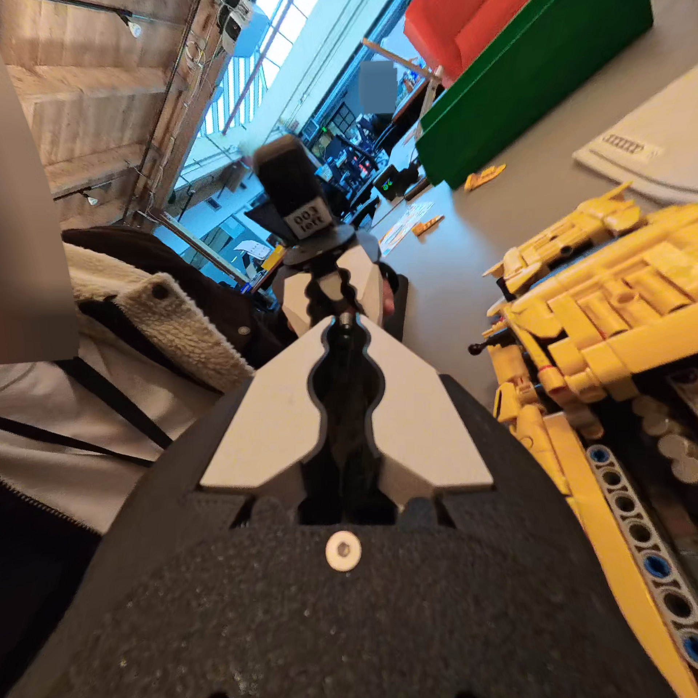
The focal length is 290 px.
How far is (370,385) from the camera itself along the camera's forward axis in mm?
105

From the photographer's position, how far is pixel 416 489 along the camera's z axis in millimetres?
65

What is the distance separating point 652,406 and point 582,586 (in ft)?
0.290

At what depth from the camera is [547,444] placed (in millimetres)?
114

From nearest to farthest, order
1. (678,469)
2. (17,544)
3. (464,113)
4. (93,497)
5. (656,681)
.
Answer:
(656,681) → (678,469) → (17,544) → (93,497) → (464,113)

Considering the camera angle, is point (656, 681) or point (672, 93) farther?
point (672, 93)

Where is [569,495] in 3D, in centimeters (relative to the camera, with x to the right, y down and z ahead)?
(7.6, 5.0, 10.1)

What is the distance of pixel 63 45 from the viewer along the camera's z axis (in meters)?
2.860

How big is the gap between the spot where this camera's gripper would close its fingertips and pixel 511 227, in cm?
25.7

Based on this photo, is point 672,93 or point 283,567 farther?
point 672,93

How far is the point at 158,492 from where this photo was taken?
6.2cm

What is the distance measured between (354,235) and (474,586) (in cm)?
25.4

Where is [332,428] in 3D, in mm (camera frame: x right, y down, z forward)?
(-16, 76, 281)

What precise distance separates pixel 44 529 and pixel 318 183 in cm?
32.8

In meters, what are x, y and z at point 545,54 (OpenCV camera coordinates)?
(0.249, -0.372, 0.370)

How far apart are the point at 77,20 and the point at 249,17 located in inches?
66.04

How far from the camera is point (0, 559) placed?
182 mm

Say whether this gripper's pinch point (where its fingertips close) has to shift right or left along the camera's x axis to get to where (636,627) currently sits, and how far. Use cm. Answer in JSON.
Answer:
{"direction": "right", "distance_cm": 7.3}

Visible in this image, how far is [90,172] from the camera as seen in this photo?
3.884 metres

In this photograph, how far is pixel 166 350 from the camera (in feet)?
1.020

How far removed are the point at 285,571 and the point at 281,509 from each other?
0.041 ft

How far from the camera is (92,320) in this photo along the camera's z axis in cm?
29.1

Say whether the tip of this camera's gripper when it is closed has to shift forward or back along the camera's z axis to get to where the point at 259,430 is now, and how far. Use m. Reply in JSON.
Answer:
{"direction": "back", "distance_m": 0.076}

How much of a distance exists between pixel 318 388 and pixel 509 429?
0.096 metres

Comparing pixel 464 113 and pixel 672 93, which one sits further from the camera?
pixel 464 113

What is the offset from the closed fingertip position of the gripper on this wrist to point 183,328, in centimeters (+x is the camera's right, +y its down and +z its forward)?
(-17.8, -0.7, 16.5)

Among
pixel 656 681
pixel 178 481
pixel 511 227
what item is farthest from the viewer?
pixel 511 227
